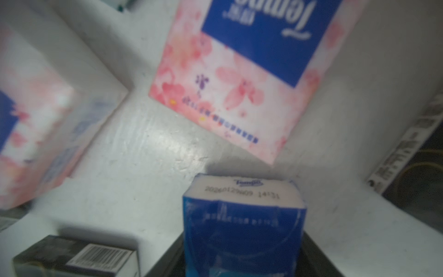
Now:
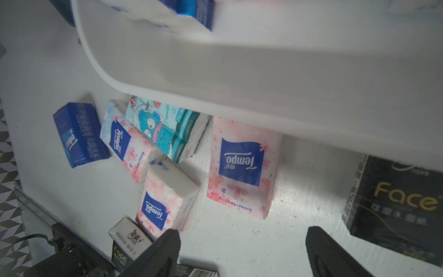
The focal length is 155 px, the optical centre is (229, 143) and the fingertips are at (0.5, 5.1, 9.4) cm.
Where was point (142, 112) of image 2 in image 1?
out of view
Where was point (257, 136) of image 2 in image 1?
out of view
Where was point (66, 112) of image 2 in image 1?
out of view
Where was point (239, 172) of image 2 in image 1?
[261, 39]
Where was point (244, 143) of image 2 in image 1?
out of view
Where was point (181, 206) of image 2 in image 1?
[66, 108]
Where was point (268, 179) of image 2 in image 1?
[320, 78]
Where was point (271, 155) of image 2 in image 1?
[350, 18]
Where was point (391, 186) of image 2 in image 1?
out of view
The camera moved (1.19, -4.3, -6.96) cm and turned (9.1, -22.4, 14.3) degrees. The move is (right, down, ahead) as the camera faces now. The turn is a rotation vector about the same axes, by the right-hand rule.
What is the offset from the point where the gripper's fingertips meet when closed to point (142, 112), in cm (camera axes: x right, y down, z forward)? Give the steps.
Match in image 1: out of view, so can't triangulate
Depth ≈ 13.4 cm
Right of the camera ≈ -7.6 cm
Down from the camera ≈ -2.4 cm
Offset = (right, down, depth) - fingertips = (-7.6, -2.4, 13.4) - (0.5, 5.1, 9.4) = (-8.1, -7.5, 4.0) cm
If I closed now, would that point be between the fingertips? no
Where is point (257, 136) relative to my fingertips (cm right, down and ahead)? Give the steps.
Match in image 1: out of view, so can't triangulate
Depth ≈ 10.0 cm
Right of the camera = (x - centre x) * depth / focal length = (257 - 229) * 10.0 / 155 = 1.8 cm
Down from the camera = (y - centre y) * depth / focal length = (136 - 143) * 10.0 / 155 = -0.5 cm
Offset = (right, down, depth) - fingertips = (1.8, -0.5, 10.0) - (0.5, 5.1, 9.4) = (1.3, -5.6, 0.6) cm
If I closed now, would that point be between the fingertips? no
